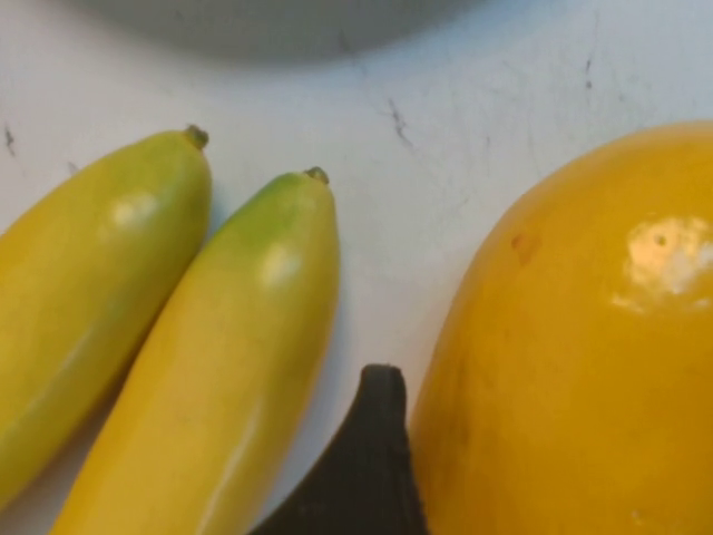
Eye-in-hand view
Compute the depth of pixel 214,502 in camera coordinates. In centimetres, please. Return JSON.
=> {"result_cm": 12.7}
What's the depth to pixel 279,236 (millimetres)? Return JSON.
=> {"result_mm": 132}
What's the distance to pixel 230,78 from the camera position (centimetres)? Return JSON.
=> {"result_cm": 15.3}
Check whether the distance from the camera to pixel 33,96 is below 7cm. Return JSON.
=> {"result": false}
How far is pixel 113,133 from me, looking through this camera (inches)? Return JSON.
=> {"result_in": 6.2}
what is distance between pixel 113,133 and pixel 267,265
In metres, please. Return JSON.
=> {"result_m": 0.056}
